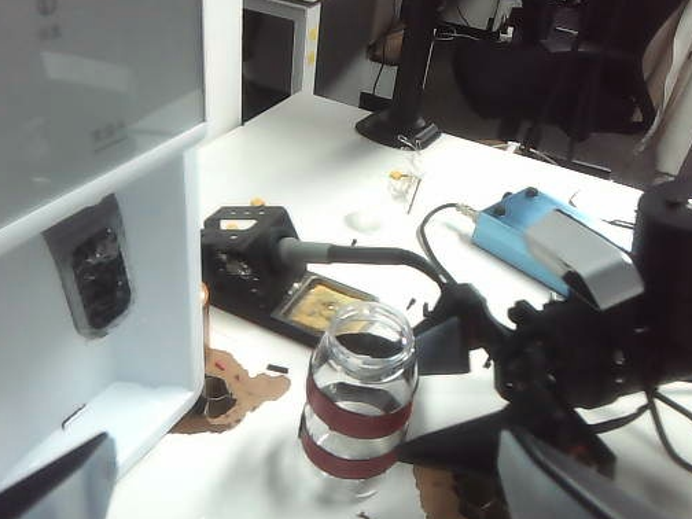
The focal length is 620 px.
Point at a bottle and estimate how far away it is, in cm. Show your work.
Pixel: (360, 402)
Endpoints: (306, 390), (411, 411)
Apparent size = √((411 − 306)² + (411 − 390)²) = 107 px
True size ≈ 6.0 cm
Distance from the camera = focal length × true size ÷ apparent size = 620 × 6.0 ÷ 107 = 34.8 cm
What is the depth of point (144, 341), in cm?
41.0
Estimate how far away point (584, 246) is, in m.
0.30
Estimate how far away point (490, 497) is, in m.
0.41
